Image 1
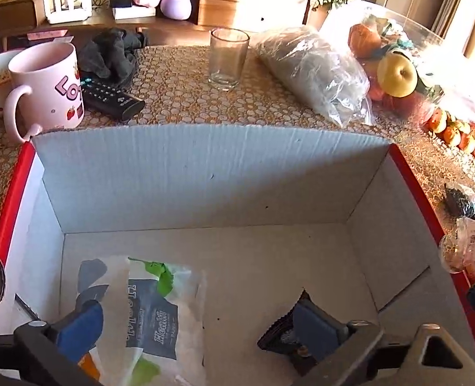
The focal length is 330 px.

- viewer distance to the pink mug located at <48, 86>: 29 cm.
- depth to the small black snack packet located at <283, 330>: 21 cm.
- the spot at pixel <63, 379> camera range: 6 cm.
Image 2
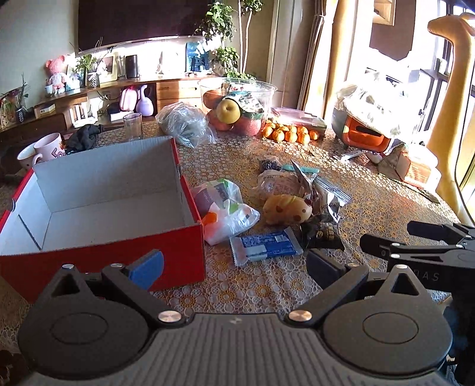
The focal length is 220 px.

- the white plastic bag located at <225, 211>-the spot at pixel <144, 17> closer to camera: The white plastic bag located at <225, 211>.
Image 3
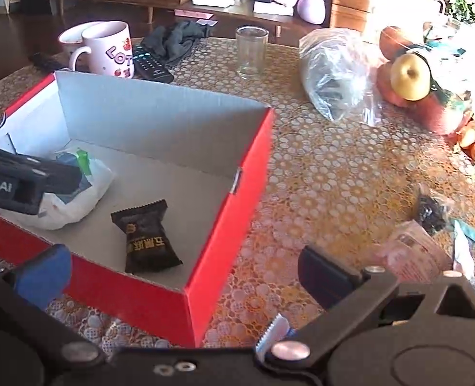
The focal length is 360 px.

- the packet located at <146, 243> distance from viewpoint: 31 cm.
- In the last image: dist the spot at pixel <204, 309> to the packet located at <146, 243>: 9 cm.
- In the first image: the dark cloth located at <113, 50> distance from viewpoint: 41 cm.
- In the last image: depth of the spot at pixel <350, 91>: 48 cm.
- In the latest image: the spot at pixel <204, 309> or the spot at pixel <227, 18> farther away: The spot at pixel <227, 18>.
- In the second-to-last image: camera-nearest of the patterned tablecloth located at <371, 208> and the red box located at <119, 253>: The red box.
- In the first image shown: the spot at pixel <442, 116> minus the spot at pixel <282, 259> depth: 22 cm.
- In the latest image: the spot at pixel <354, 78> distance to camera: 47 cm.
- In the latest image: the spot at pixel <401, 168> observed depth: 44 cm.
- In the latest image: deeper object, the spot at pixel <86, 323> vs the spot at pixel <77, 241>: The spot at pixel <77, 241>.
